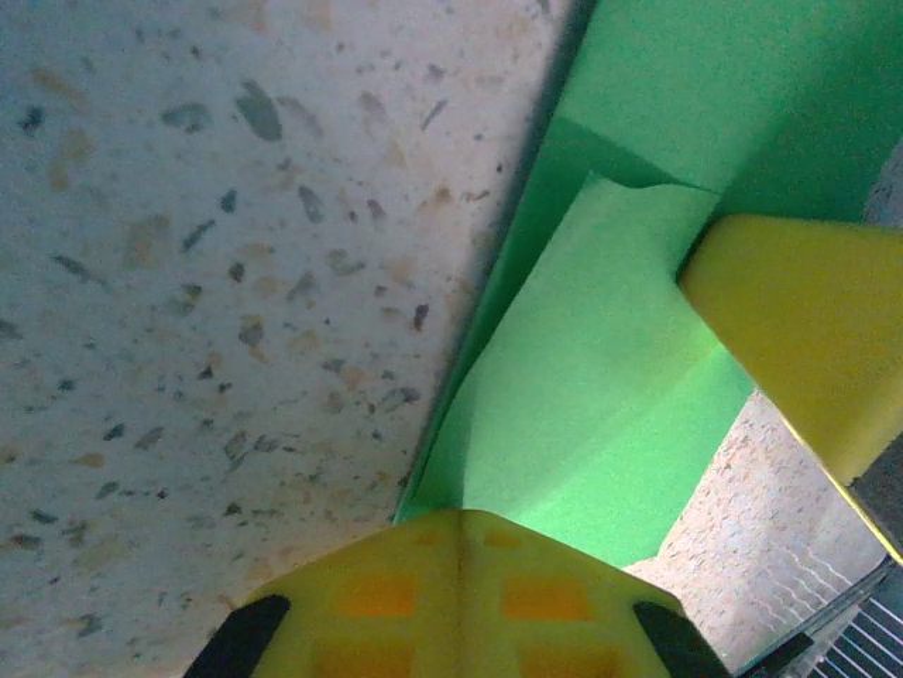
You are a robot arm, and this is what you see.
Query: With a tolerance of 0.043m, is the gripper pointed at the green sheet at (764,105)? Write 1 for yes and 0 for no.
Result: 0
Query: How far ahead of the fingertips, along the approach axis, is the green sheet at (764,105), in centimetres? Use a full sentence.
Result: Ignoring sideways offset, the green sheet at (764,105) is ahead of the fingertips along the gripper's axis by 2.3cm.
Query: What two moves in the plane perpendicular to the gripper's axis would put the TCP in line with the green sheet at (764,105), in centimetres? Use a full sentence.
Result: To center the green sheet at (764,105) on the tool axis, the gripper moves 4.6cm to the right and 6.7cm up.
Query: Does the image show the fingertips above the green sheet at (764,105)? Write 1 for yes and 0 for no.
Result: 0.
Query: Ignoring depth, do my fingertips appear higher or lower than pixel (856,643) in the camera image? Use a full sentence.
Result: The fingertips are higher in the camera image.
